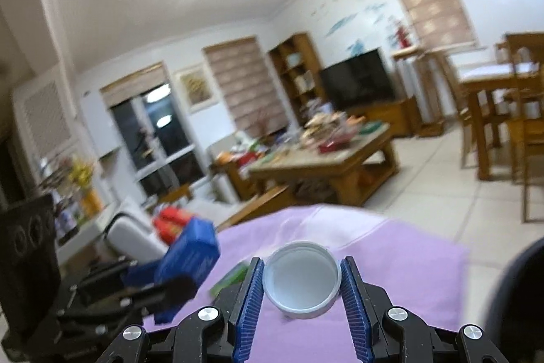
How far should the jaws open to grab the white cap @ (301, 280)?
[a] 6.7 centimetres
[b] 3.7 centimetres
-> b
